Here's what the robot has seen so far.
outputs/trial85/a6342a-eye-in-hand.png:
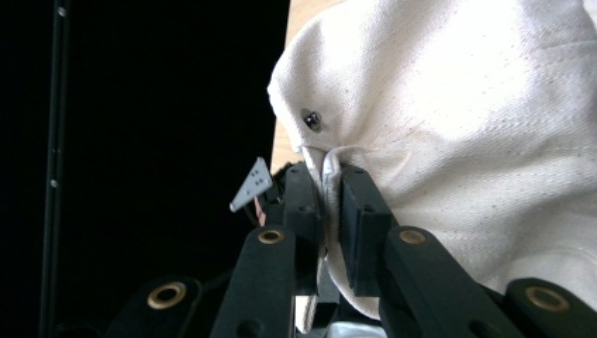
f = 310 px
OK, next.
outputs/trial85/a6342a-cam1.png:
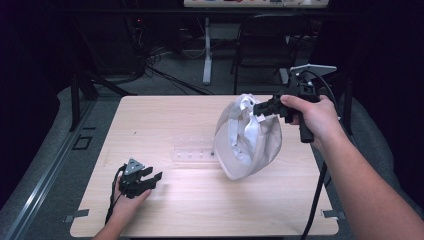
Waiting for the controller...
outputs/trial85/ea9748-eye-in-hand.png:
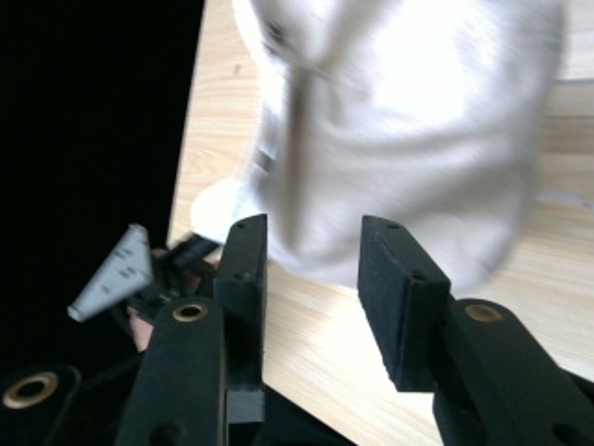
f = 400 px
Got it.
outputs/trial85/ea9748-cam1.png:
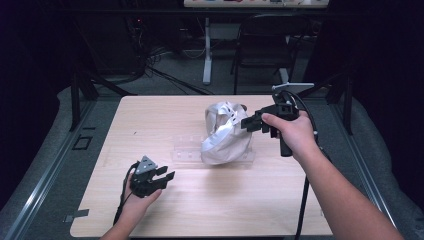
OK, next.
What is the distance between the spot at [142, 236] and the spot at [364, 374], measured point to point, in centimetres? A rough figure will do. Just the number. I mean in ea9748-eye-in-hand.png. 24
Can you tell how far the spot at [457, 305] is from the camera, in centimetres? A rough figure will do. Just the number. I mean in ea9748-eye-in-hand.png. 7
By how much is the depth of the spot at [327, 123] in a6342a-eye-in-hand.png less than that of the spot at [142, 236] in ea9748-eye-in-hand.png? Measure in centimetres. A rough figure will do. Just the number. 20
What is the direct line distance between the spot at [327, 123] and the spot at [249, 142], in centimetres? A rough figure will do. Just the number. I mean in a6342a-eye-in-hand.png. 115
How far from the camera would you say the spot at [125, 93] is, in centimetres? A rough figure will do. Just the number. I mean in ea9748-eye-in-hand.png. 98
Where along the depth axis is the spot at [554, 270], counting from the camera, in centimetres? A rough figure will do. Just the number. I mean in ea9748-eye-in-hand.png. 29
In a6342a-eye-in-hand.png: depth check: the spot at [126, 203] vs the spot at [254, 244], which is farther spot at [126, 203]
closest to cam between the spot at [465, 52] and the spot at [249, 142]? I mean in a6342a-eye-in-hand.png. spot at [465, 52]
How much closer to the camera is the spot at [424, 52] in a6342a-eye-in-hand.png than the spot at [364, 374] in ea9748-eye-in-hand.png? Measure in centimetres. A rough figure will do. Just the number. 24
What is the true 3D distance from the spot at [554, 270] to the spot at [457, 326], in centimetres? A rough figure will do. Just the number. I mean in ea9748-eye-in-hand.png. 27
